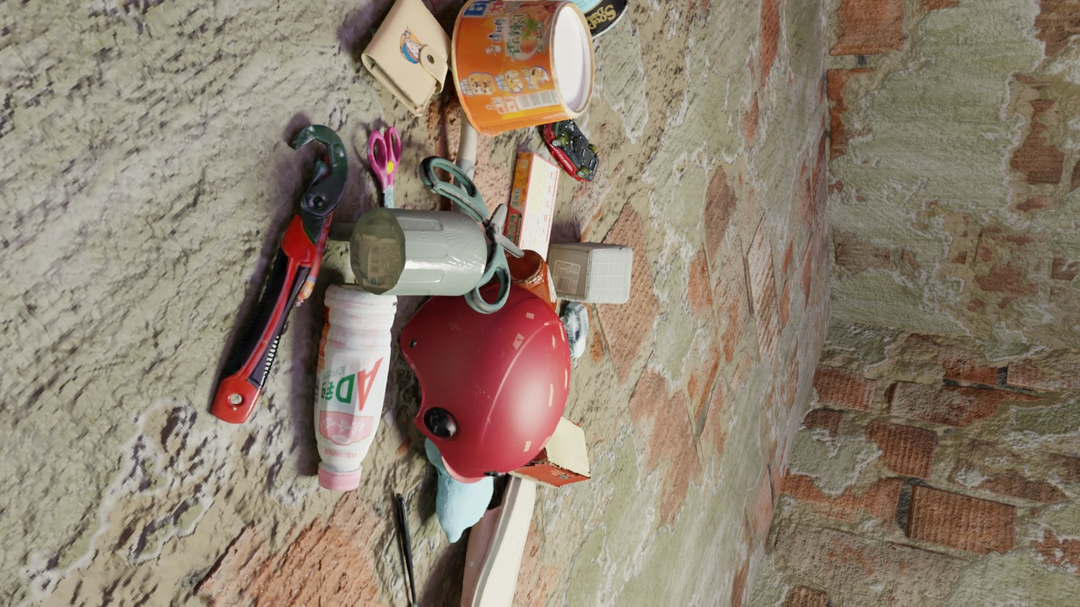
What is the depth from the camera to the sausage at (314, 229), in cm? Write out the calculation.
Edge pixels: (331, 154), (291, 300)
Actual span parallel to the image plane ≈ 13.9 cm
Span in pixels = √((331 - 291)² + (300 - 154)²) = 151 px
Focal length ≈ 770 px
Distance from the camera = focal length · actual span / span in pixels = 770 · 13.9 / 151 = 70.9 cm
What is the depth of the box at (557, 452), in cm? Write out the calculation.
Edge pixels: (508, 473), (590, 473)
Actual span parallel to the image plane ≈ 11.4 cm
Span in pixels = 590 - 508 = 82 px
Distance from the camera = focal length · actual span / span in pixels = 770 · 11.4 / 82 = 107.0 cm
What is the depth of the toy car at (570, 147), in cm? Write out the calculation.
Edge pixels: (546, 124), (592, 179)
Actual span parallel to the image plane ≈ 10.2 cm
Span in pixels = √((592 - 546)² + (179 - 124)²) = 72 px
Distance from the camera = focal length · actual span / span in pixels = 770 · 10.2 / 72 = 109.1 cm
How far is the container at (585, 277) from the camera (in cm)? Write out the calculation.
Edge pixels: (547, 263), (632, 263)
Actual span parallel to the image plane ≈ 12.5 cm
Span in pixels = 632 - 547 = 85 px
Distance from the camera = focal length · actual span / span in pixels = 770 · 12.5 / 85 = 113.2 cm
